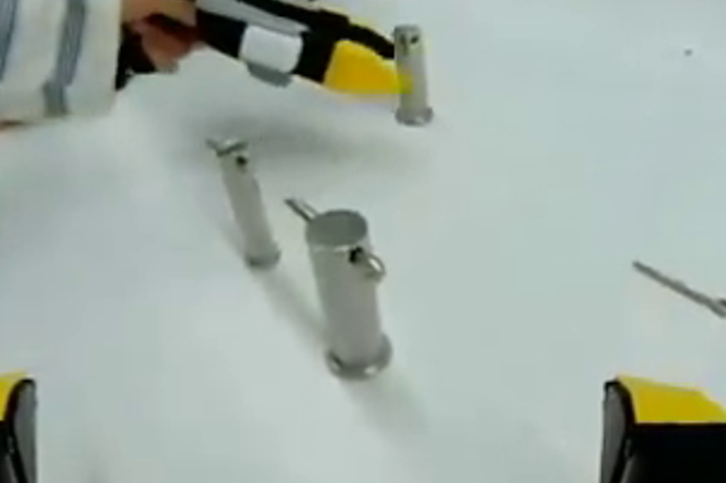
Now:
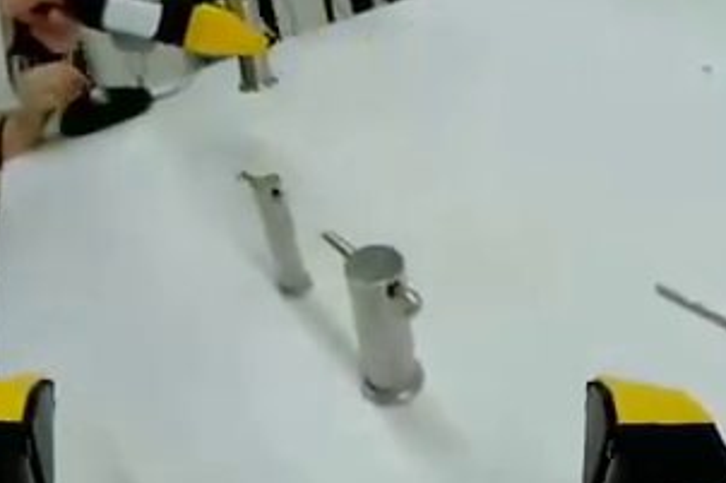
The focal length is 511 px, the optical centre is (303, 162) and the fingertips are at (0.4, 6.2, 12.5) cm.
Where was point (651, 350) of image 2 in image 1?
[628, 329]
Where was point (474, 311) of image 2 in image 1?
[446, 282]
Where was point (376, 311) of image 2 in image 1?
[340, 280]
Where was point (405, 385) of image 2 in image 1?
[371, 359]
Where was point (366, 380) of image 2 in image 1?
[332, 354]
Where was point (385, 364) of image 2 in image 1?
[351, 337]
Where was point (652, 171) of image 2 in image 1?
[631, 150]
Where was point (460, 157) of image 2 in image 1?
[435, 132]
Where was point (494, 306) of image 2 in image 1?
[466, 280]
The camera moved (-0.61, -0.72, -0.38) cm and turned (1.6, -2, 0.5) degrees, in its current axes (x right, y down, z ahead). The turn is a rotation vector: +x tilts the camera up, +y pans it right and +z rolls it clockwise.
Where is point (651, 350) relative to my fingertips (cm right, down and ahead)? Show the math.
Same point in image 1: (628, 329)
Lens distortion: too large to triangulate
Depth ≈ 16.2 cm
Right of the camera ≈ 14.1 cm
Down from the camera ≈ 7.6 cm
Offset = (right, down, depth) − fingertips = (14.1, 7.6, 16.2) − (0.4, 6.2, 12.5) = (13.7, 1.4, 3.7) cm
Between the fingers? no
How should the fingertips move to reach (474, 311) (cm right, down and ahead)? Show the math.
Same point in image 1: (446, 282)
Lens distortion: too large to triangulate
Depth ≈ 20.9 cm
Right of the camera ≈ 7.5 cm
Down from the camera ≈ 6.5 cm
Offset = (right, down, depth) − fingertips = (7.5, 6.5, 20.9) − (0.4, 6.2, 12.5) = (7.1, 0.3, 8.4) cm
Between the fingers? no
